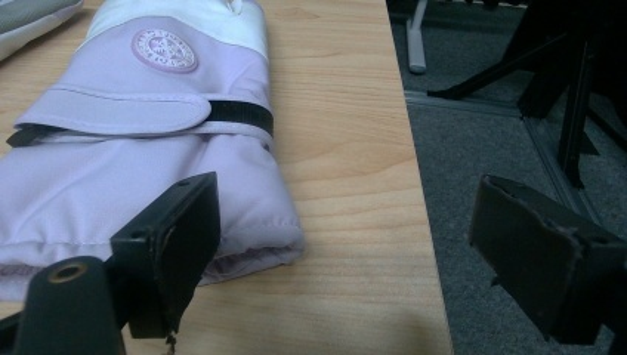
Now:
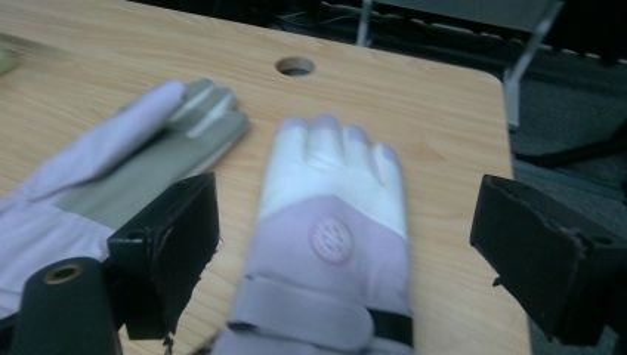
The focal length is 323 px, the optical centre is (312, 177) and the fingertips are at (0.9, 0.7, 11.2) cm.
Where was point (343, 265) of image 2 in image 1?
[184, 74]
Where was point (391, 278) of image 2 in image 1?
[245, 83]
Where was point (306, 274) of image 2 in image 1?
[132, 82]
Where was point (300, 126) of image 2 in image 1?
out of view
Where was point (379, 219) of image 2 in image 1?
[232, 41]
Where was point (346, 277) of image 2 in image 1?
[188, 83]
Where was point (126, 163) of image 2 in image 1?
out of view
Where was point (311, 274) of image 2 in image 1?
[137, 80]
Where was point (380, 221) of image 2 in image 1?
[234, 42]
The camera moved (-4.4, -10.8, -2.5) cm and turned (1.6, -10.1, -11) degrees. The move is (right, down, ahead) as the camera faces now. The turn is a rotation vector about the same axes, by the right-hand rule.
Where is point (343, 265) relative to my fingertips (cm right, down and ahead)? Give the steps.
Same point in image 1: (184, 74)
Lens distortion: small
With the camera's turn undone = (184, 74) rotated by (-1.6, 10.1, 11) degrees = (266, 72)
Shift in y = 72 - 265 = -193 px
Pixels from centre = 72 - 177 = -105 px
Depth = (focal length * move down - pixels from centre * move ahead) / shift = (323 * (-10.8) - (-105) * (-2.5)) / (-193) = (-3488.4 - 262.5) / (-193) = -3750.9 / (-193) = 19.4 cm
Right of the camera = (x - centre x) * depth / focal length = (343 - 312) * 19.4 / 323 = 1.9 cm
Down from the camera = (y - centre y) * depth / focal length = (265 - 177) * 19.4 / 323 = 5.3 cm
Offset = (right, down, depth) - fingertips = (1.9, 5.3, 19.4) - (0.9, 0.7, 11.2) = (1.0, 4.6, 8.2) cm
Between the fingers? no
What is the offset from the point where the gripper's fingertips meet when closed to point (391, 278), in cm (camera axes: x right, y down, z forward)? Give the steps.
Same point in image 1: (245, 83)
Lens distortion: small
With the camera's turn undone = (245, 83) rotated by (-1.6, 10.1, 11) degrees = (321, 89)
Shift in y = 89 - 278 = -189 px
Pixels from centre = 89 - 177 = -88 px
Depth = (focal length * move down - pixels from centre * move ahead) / shift = (323 * (-10.8) - (-88) * (-2.5)) / (-189) = (-3488.4 - 220) / (-189) = -3708.4 / (-189) = 19.6 cm
Right of the camera = (x - centre x) * depth / focal length = (391 - 312) * 19.6 / 323 = 4.8 cm
Down from the camera = (y - centre y) * depth / focal length = (278 - 177) * 19.6 / 323 = 6.1 cm
Offset = (right, down, depth) - fingertips = (4.8, 6.1, 19.6) - (0.9, 0.7, 11.2) = (3.9, 5.4, 8.4) cm
Between the fingers? no
